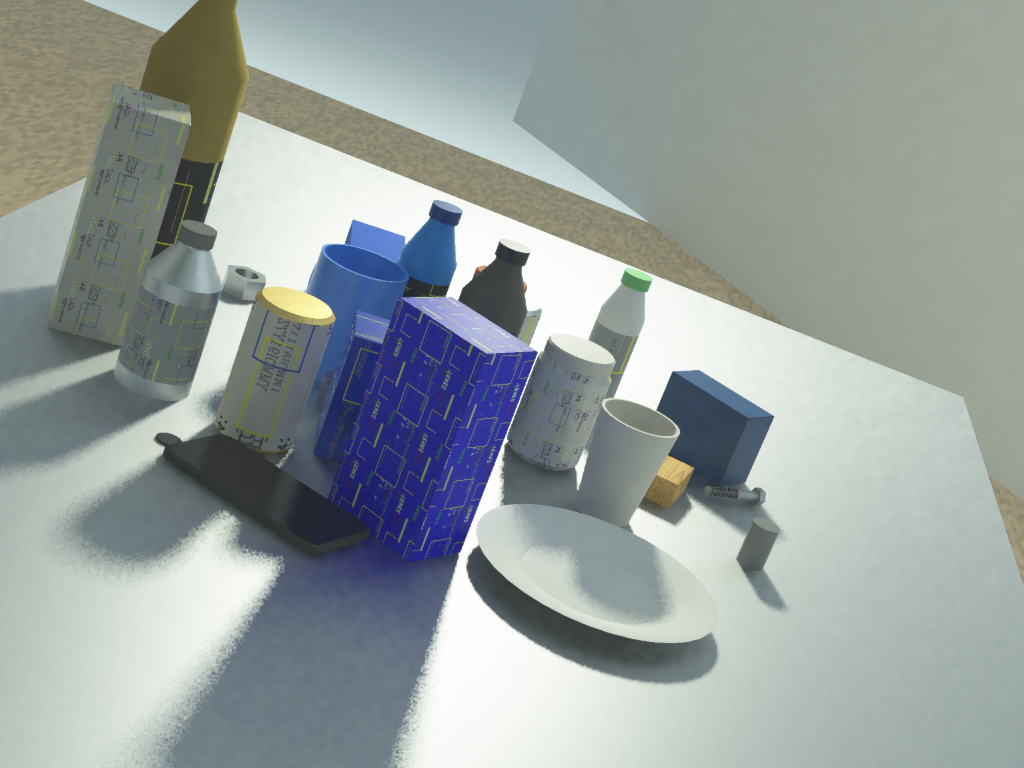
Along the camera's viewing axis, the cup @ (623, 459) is 4.9 ft out.
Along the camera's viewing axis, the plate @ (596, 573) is 4.7 ft out.
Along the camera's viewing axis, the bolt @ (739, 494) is 5.6 ft out.
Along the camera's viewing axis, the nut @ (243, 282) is 5.7 ft out.
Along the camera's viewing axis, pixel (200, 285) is 4.7 ft out.
